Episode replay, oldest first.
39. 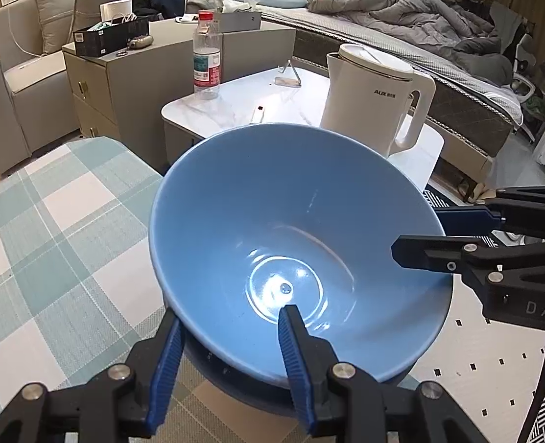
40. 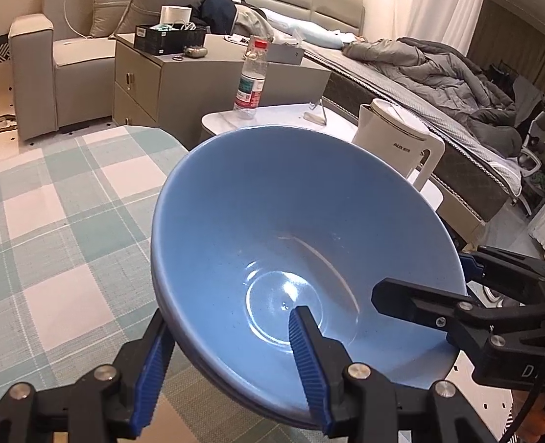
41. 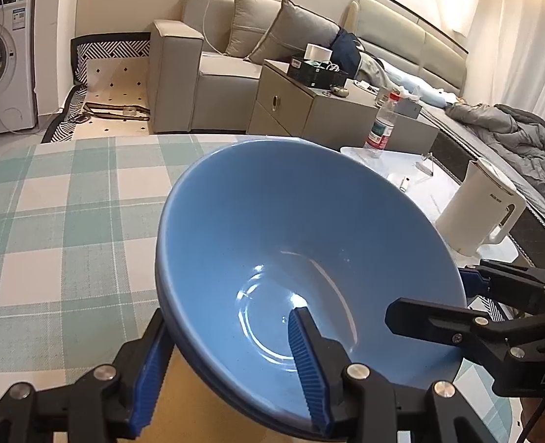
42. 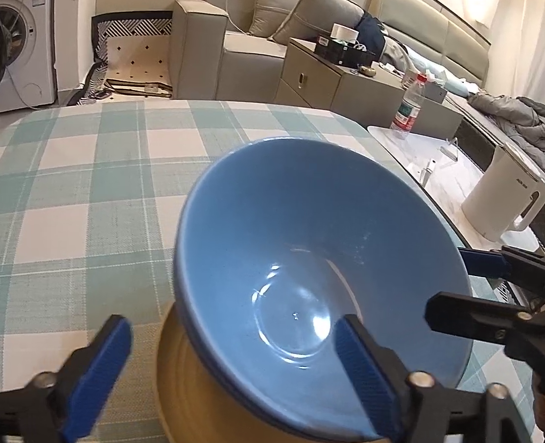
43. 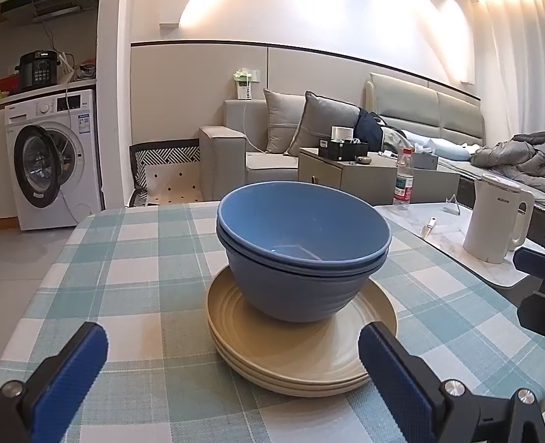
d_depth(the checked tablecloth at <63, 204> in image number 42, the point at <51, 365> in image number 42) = 0.106 m
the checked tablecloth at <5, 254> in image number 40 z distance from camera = 0.226 m
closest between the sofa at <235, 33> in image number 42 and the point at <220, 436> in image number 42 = the point at <220, 436> in image number 42
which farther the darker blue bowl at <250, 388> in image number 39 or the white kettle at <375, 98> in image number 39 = the white kettle
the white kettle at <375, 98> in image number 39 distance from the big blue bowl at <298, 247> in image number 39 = 0.327 m
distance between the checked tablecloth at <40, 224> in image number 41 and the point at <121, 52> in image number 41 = 1.824 m
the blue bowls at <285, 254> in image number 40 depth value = 0.197 m
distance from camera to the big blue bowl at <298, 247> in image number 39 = 0.222 m
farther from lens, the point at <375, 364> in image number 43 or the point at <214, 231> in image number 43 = the point at <214, 231> in image number 43
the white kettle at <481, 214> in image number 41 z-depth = 0.611 m
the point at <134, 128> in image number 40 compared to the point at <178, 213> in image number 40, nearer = the point at <178, 213> in image number 40
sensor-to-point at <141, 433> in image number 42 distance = 0.147 m
